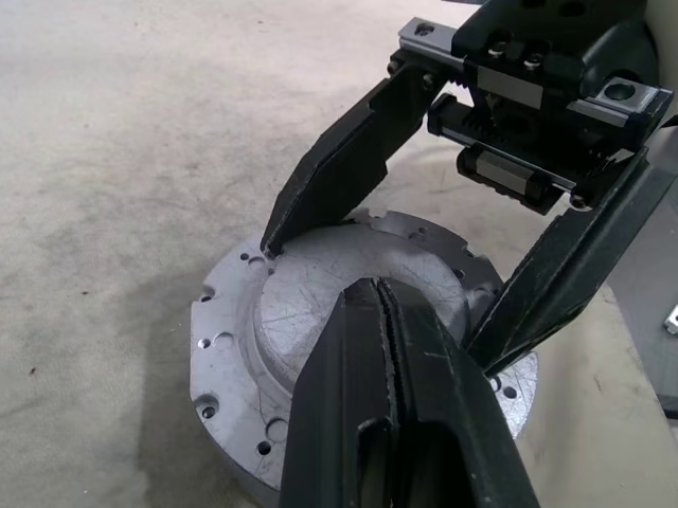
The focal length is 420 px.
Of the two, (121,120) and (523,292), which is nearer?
(523,292)

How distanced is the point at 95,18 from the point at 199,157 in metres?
0.192

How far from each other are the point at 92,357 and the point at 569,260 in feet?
0.447

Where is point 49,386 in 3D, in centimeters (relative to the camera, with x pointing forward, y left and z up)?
(11.9, 8.5, -3.8)

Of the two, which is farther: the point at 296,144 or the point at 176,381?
the point at 296,144

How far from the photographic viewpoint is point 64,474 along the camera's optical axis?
0.106m

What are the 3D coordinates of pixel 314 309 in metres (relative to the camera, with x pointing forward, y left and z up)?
(0.112, 0.007, -0.014)

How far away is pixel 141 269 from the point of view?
0.152 m

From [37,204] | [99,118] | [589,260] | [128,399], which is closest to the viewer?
[589,260]

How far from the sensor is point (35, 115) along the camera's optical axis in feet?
0.683

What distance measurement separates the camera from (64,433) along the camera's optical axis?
112 millimetres

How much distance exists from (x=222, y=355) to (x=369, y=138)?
0.257 feet

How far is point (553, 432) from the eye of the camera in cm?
14.1

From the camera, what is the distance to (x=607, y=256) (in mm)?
92

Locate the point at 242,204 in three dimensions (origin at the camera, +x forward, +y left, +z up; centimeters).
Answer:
(18.3, 4.3, 2.4)

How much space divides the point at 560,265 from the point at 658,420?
0.337ft

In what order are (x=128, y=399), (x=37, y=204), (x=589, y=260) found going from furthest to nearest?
(x=37, y=204) → (x=128, y=399) → (x=589, y=260)

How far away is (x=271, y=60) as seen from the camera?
284 millimetres

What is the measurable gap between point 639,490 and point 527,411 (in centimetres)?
6.7

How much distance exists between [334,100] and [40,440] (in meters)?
0.224

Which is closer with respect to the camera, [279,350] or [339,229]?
[279,350]

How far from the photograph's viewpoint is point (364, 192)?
142mm

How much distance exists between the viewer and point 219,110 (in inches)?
9.13
